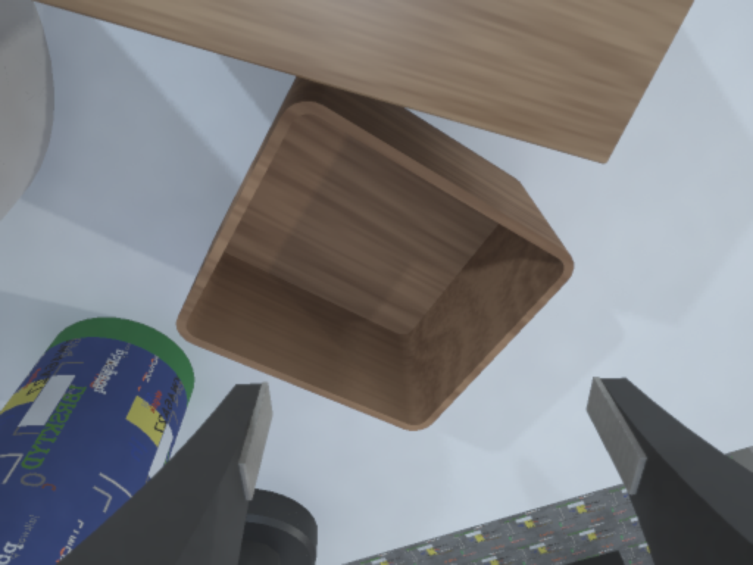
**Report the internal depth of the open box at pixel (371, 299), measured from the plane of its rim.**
roughly 0.057 m

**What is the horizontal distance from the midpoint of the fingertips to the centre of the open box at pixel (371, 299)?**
roughly 0.021 m

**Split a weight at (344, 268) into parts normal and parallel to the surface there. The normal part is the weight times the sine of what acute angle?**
roughly 90°

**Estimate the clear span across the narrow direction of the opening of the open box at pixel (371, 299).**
roughly 0.087 m

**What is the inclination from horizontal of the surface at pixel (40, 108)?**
roughly 83°

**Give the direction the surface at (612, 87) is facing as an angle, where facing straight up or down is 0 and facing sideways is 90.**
roughly 0°

